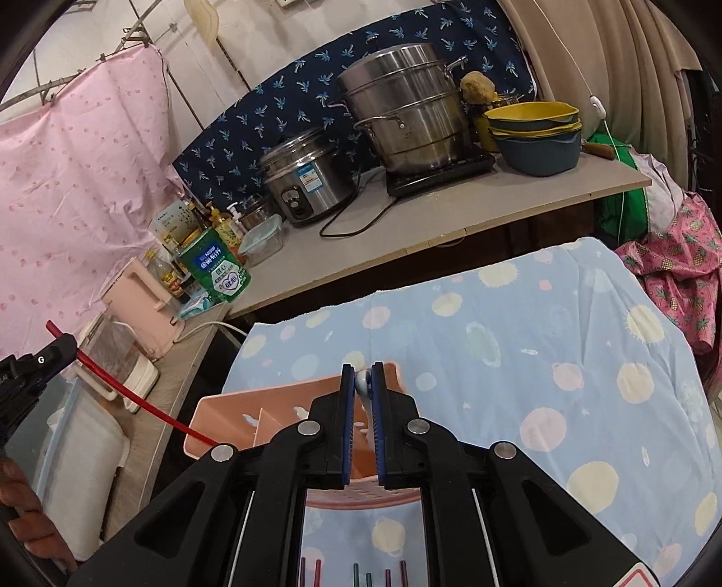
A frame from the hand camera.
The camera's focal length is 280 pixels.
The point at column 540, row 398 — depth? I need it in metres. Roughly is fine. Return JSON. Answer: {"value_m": 0.23}
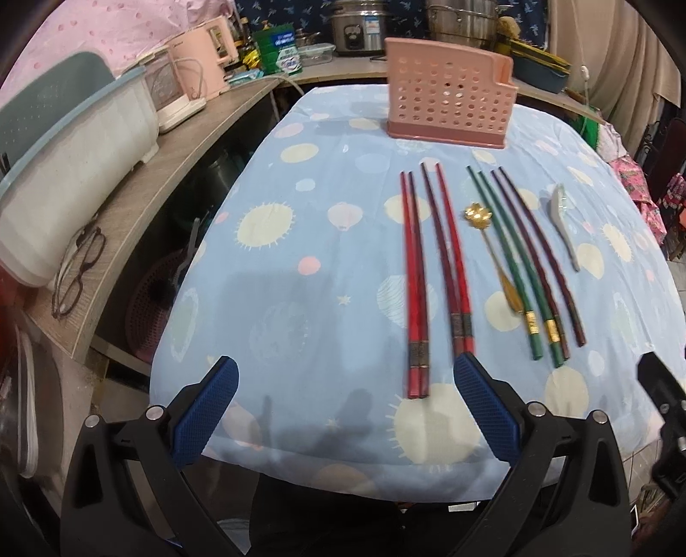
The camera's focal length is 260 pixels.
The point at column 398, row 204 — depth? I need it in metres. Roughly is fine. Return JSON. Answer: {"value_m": 0.25}
